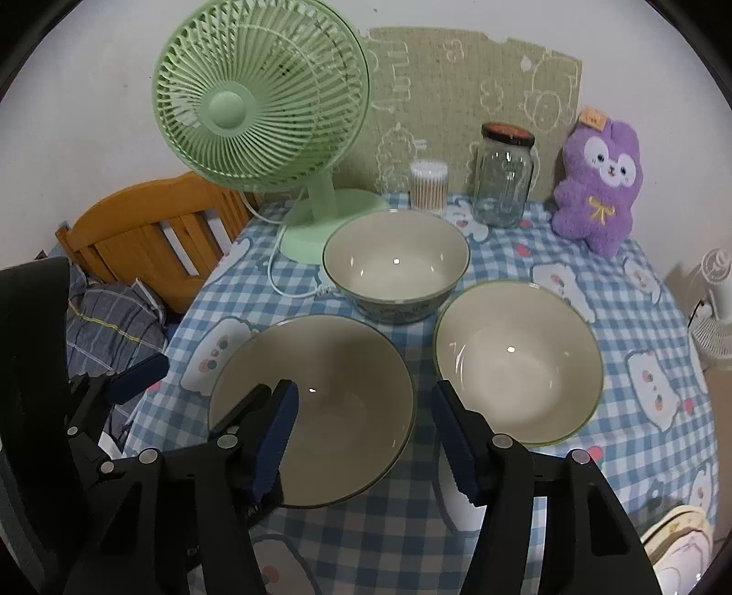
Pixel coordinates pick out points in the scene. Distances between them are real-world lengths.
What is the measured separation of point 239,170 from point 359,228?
0.131 m

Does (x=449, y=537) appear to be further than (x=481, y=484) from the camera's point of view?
Yes

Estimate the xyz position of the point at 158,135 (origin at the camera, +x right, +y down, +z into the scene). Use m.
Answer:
(-0.405, -0.354, 0.357)

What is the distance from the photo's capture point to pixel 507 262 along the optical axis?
0.305m

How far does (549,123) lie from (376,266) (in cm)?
36.3

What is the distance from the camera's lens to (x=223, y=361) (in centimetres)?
26.1

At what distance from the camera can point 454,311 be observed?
18.9cm

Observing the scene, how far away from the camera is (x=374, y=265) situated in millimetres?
274

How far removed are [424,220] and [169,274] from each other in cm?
72.3

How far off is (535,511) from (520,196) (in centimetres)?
35.2

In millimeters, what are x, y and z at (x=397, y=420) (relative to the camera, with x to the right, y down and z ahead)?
(19, 58, 147)

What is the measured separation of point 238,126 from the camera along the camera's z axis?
17.2 centimetres

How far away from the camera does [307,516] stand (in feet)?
0.543

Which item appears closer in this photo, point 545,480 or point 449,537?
point 545,480

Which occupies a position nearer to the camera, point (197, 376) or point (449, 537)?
point (449, 537)

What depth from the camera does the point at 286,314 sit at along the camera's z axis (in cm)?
29.3

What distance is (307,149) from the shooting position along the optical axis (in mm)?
206

